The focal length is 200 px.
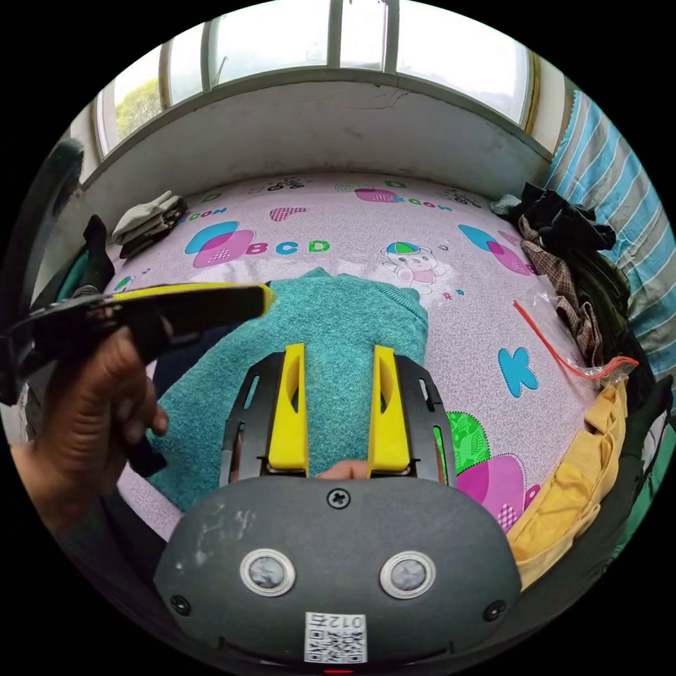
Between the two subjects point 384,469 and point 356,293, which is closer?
point 384,469

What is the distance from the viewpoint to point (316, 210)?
1.491 ft

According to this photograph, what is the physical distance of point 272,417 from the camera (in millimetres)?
73

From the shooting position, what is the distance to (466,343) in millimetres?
260

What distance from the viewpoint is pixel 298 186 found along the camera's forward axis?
568 mm

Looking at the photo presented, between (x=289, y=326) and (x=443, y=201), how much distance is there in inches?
30.77

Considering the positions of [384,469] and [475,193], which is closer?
[384,469]

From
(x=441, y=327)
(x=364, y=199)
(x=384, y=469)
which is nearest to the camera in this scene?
(x=384, y=469)

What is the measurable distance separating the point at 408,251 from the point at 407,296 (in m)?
0.202

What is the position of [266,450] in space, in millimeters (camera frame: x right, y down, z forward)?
(-26, 37, 61)

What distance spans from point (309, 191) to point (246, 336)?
2.024ft

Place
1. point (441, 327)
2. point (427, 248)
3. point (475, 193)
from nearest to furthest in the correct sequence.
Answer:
point (441, 327) → point (427, 248) → point (475, 193)

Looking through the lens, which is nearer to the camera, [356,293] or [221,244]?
[356,293]

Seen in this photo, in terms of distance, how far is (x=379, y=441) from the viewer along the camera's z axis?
67 millimetres

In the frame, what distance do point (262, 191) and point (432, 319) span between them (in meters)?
0.724

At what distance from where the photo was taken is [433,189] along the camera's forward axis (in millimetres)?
633

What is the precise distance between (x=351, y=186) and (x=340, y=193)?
0.094 metres

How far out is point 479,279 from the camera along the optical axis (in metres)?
0.338

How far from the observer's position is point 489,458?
0.589 feet

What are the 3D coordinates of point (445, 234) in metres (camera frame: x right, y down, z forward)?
(0.270, -0.283, 0.419)

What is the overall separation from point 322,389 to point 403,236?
0.399 m

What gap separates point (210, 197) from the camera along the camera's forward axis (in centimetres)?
58.1

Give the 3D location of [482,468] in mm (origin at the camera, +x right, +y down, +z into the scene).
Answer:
(174, 150, 174)
